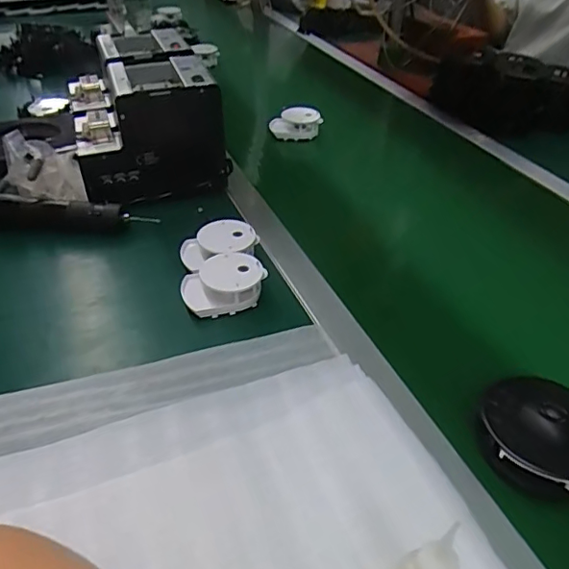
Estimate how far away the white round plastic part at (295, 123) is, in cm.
91.2
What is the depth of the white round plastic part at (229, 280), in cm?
55.7
